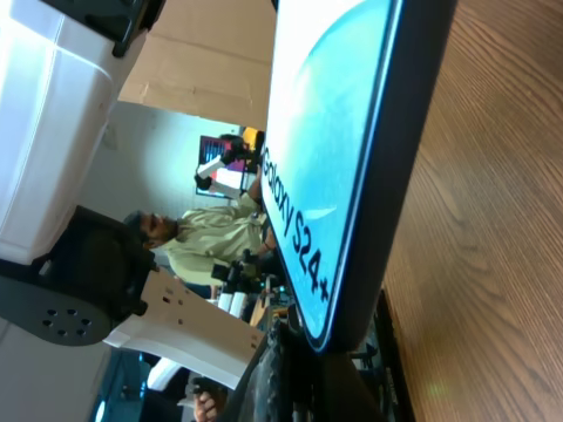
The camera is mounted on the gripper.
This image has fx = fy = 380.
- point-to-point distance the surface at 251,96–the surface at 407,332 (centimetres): 55
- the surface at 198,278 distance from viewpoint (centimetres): 181
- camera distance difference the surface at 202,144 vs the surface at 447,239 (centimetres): 222
